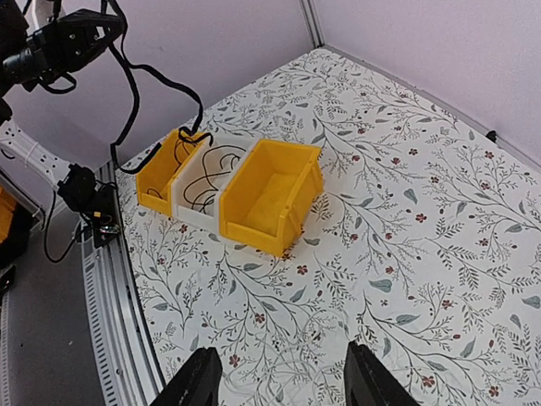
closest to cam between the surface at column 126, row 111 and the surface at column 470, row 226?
the surface at column 470, row 226
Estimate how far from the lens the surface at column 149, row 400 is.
403 mm
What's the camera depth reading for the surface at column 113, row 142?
826 mm
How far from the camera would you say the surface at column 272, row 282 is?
470 mm
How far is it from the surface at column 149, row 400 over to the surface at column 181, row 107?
751 mm
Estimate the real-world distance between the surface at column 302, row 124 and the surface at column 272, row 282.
357 mm
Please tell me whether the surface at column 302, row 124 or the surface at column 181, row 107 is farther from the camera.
the surface at column 181, row 107
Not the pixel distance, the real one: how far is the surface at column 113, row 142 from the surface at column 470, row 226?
889 mm
